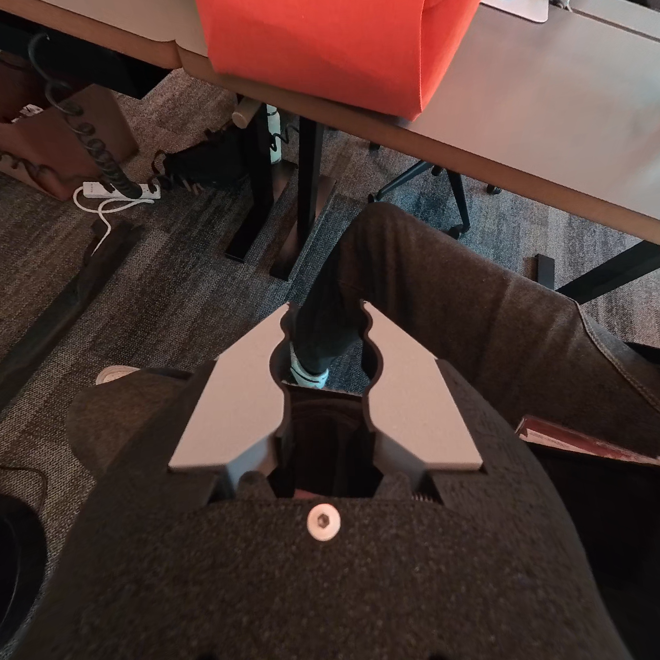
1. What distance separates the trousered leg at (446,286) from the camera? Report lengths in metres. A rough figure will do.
0.32 metres
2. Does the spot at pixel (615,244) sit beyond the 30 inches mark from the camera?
yes
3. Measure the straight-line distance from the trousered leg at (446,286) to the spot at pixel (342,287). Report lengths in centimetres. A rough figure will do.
13 centimetres
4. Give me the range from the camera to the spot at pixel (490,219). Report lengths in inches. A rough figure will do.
52 inches
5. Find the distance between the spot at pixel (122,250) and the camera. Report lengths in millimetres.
1011 millimetres
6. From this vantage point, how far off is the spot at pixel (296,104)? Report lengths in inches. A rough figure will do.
15 inches
